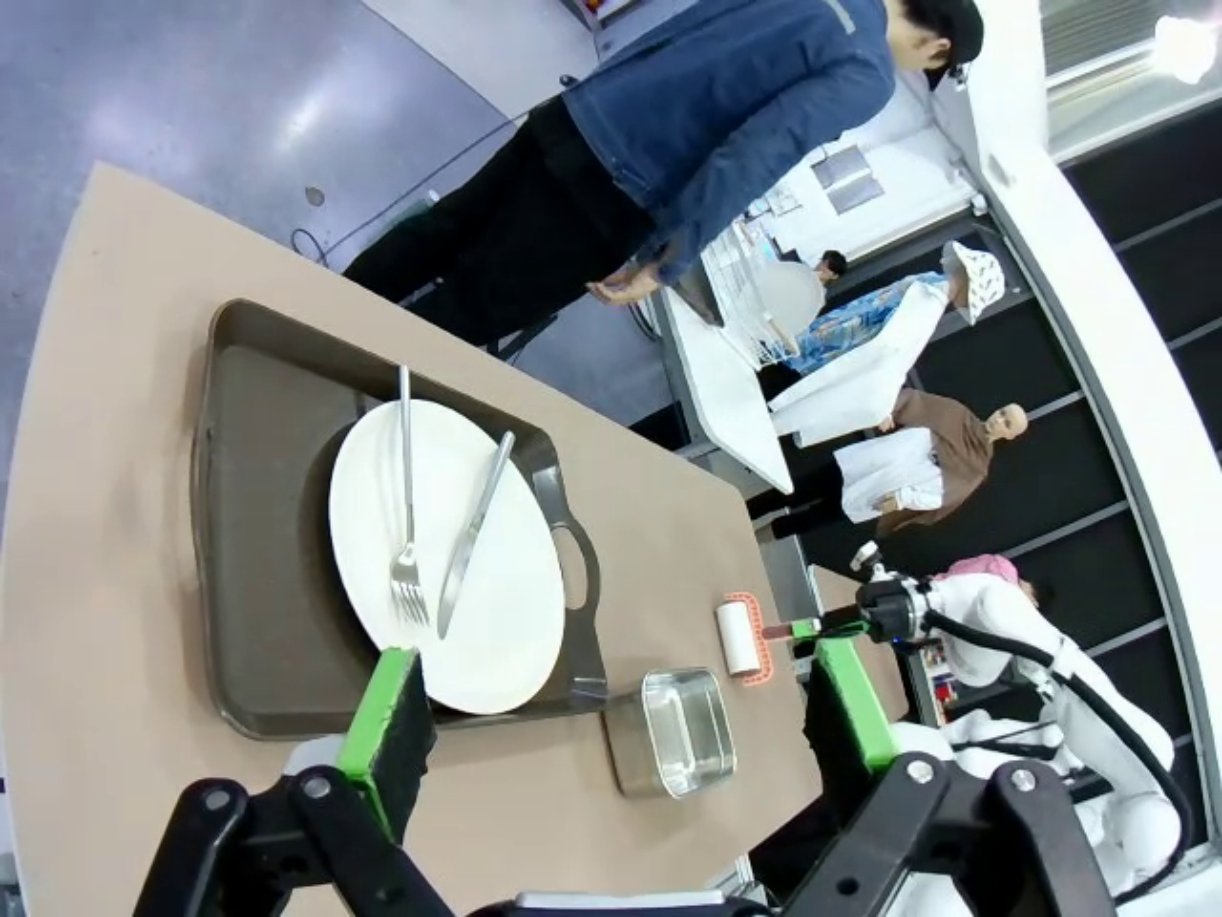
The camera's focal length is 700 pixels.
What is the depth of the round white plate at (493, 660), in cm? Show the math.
Actual span ≈ 25.0 cm
Edge pixels: (373, 411), (519, 703)
Span in pixels = √((519 − 373)² + (703 − 411)²) = 326 px
Distance = focal length × actual span ÷ span in pixels = 700 × 25.0 ÷ 326 = 53.7 cm
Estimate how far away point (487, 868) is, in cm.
44.1
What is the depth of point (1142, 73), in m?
2.947
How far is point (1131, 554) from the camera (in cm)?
320.3
